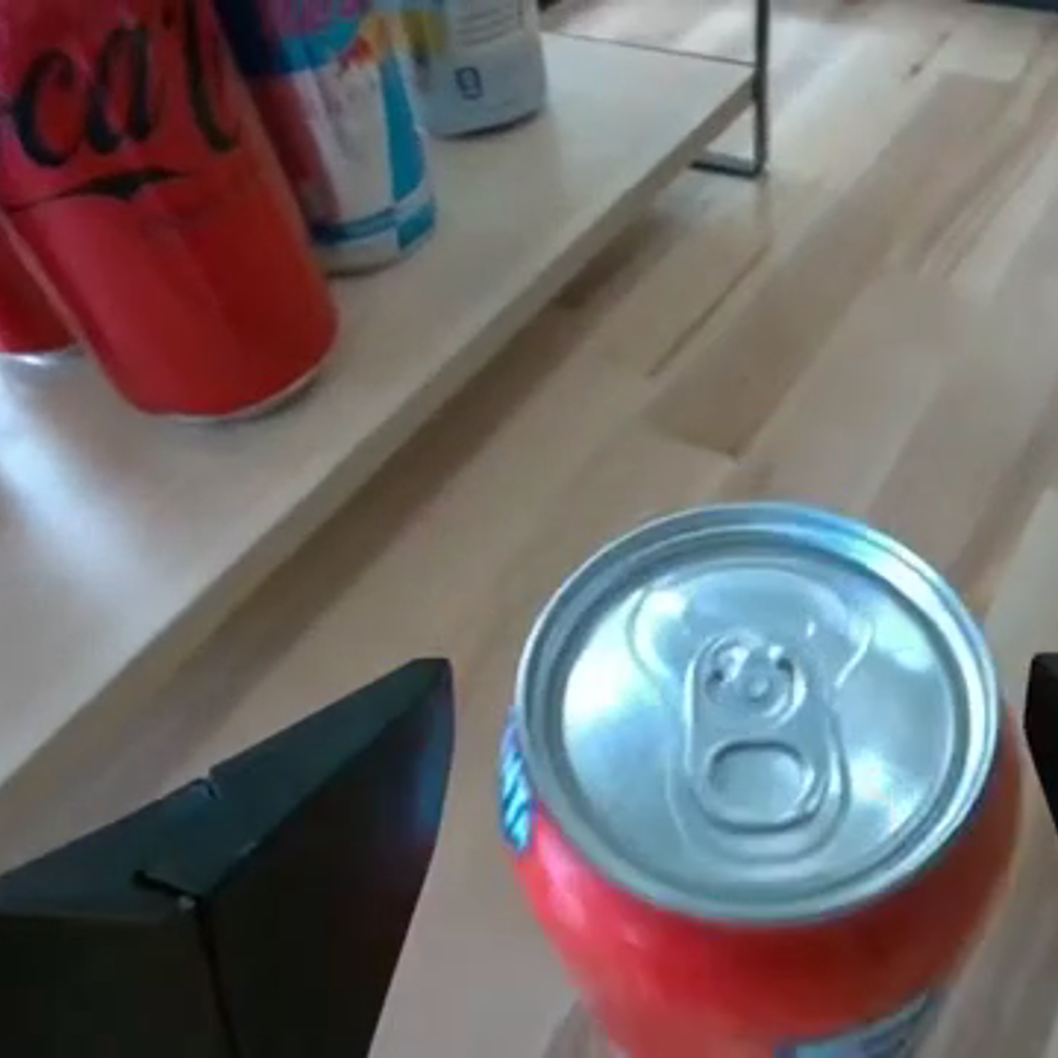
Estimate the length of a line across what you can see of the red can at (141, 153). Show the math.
Physical size: about 6.2 cm
Endpoints: (18, 237), (242, 85)
Size in pixels = sqrt((242 - 18)^2 + (237 - 85)^2) = 271 px
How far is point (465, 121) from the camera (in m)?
0.36
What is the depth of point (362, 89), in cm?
27.4
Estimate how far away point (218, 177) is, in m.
0.22
